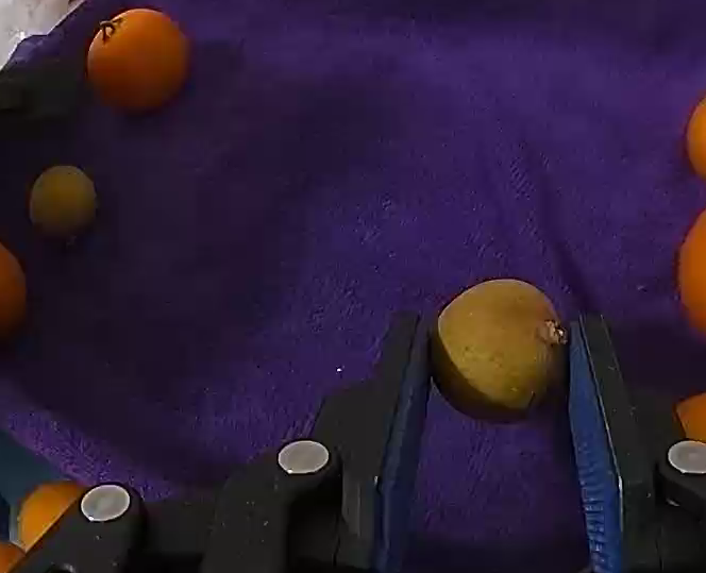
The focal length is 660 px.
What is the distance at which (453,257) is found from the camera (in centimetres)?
17.7

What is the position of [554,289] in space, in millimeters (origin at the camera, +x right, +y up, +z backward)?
(51, -1, -162)

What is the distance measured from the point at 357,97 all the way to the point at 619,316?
12.2cm

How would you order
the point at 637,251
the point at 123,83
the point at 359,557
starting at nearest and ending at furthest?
the point at 359,557, the point at 637,251, the point at 123,83

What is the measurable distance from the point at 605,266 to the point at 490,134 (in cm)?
6.1

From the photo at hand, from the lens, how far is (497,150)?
19.3 centimetres

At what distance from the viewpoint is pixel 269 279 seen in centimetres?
19.0

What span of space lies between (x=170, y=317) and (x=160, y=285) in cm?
1.4

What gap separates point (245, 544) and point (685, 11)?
0.658 ft

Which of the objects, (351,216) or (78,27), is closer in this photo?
(351,216)

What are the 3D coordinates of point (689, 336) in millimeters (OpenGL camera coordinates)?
(80, -14, -143)

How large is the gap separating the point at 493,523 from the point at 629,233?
85 millimetres

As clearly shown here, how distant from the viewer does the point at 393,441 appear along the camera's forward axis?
0.091 metres

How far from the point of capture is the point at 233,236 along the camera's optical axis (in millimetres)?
203

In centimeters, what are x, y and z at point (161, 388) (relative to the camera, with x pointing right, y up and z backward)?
(-5.4, -3.0, -17.9)

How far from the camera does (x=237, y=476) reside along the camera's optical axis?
83mm

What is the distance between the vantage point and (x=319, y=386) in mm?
166

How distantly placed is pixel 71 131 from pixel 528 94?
18.6 centimetres

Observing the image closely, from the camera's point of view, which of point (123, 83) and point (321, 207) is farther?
point (123, 83)

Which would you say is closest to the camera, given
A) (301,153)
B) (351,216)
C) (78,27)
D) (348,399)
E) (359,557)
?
(359,557)

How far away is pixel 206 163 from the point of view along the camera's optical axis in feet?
0.740

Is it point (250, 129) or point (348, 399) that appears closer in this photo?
point (348, 399)

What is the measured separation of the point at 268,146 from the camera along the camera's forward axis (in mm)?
222
